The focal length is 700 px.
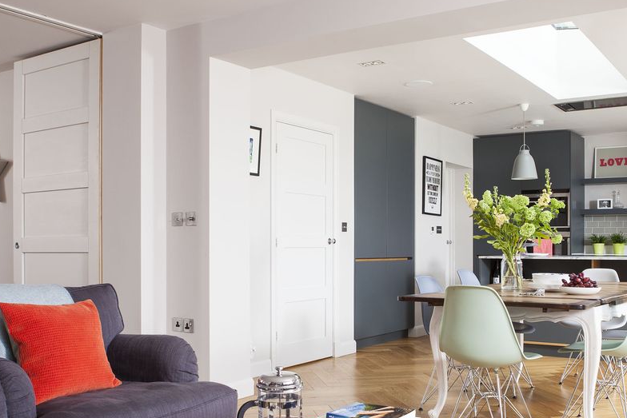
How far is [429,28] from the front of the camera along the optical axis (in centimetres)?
420

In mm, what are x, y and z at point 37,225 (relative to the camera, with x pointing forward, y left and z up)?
(5616, 2206, -138)

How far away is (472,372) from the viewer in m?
4.15

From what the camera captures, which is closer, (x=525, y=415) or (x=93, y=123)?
(x=525, y=415)

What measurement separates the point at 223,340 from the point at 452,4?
2640 mm

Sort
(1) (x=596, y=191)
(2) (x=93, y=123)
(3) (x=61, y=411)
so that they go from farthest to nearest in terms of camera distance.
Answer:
(1) (x=596, y=191), (2) (x=93, y=123), (3) (x=61, y=411)

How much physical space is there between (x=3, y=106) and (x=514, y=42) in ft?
14.4

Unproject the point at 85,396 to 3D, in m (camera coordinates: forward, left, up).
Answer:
(2.72, 0.90, -0.74)

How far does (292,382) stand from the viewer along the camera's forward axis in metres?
1.93

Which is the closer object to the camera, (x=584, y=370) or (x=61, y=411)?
(x=61, y=411)

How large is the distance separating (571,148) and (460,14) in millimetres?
5713

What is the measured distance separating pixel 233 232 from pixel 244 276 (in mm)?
332

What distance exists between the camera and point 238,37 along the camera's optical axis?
472 cm

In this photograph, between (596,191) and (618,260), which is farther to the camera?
(596,191)

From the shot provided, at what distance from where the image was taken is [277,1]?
4518mm

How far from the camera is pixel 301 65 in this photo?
19.1ft

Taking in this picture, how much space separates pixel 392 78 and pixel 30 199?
3206mm

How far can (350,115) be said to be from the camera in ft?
22.7

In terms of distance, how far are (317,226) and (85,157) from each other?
7.08 ft

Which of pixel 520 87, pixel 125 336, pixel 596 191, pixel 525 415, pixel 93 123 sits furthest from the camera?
pixel 596 191

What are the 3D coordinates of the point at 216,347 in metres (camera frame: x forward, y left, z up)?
(4.79, 0.67, -0.96)

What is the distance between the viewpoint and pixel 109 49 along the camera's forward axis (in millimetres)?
5123

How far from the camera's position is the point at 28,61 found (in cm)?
571
